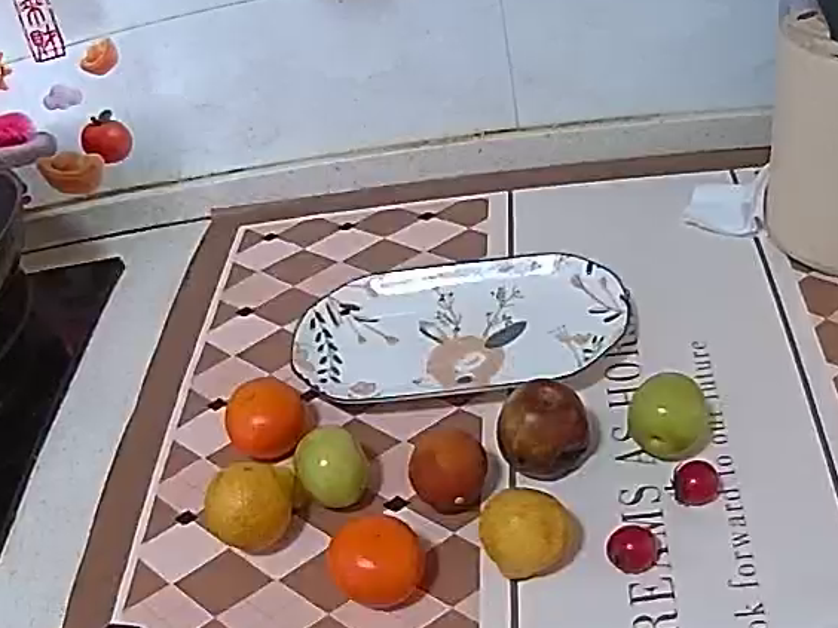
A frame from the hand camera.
Please say whether the worktop located at [682, 610] appears left or right of the plate located at [340, 336] in the photo.
Right

The fruits located at [415, 469]: which way does the worktop located at [682, 610] have to move to get there, right or left?
Left

Which is it in the photo: is the plate located at [340, 336] up or down from the worktop located at [682, 610]?
Up

Which direction on screen, down or up, brings the worktop located at [682, 610] to the fruits located at [415, 469]?
Up

